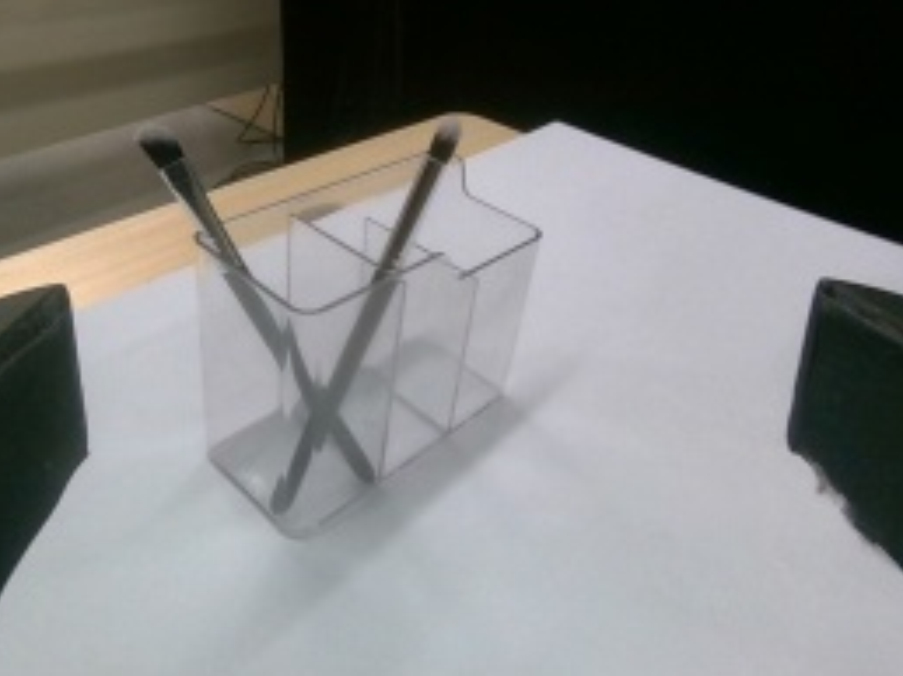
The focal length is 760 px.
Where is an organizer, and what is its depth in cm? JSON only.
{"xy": [351, 359], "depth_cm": 24.3}
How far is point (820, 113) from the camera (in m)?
0.92
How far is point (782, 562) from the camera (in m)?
0.28
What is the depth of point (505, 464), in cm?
31.0
